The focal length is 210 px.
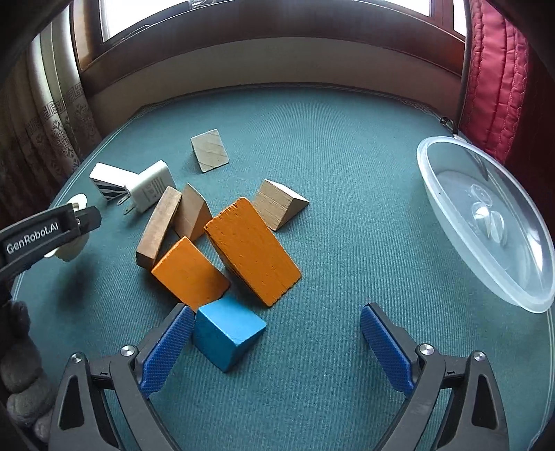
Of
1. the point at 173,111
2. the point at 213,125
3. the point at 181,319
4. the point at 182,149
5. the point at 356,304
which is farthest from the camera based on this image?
the point at 173,111

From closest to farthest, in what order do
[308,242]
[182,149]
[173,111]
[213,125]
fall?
[308,242] < [182,149] < [213,125] < [173,111]

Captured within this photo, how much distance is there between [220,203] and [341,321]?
0.423ft

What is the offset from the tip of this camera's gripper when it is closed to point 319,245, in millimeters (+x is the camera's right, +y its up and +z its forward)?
(27, 36, 15)

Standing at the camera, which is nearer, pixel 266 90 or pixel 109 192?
pixel 109 192

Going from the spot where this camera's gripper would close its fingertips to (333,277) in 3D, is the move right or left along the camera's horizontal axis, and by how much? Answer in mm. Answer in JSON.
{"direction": "right", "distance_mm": 33}

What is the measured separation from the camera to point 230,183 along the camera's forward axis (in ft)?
0.607

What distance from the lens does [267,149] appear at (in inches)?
8.49

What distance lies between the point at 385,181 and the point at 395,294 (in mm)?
114

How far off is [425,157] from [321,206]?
0.115 m

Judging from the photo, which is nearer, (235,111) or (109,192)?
(109,192)

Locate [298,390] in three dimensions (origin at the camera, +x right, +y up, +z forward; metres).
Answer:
(0.010, -0.077, 0.094)

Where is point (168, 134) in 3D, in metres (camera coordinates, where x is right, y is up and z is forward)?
(-0.172, 0.170, 0.268)

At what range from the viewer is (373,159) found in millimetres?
203

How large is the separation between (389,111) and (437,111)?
20.5 centimetres

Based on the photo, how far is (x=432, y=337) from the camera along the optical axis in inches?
3.97

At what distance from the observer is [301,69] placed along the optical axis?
0.355 metres

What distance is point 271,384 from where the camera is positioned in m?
0.097

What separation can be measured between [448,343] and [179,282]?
0.576 ft

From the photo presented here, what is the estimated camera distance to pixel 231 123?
0.264 meters

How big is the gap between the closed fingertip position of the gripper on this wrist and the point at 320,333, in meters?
0.032

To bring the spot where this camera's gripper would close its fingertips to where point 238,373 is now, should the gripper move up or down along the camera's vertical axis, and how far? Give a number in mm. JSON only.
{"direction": "down", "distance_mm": 34}

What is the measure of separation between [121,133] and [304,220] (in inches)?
17.71

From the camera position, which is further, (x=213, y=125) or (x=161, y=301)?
(x=213, y=125)

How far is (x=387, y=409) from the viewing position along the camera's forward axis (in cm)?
8.1

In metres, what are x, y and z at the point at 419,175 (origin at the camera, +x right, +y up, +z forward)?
(0.154, 0.076, 0.188)

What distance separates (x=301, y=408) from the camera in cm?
8.8
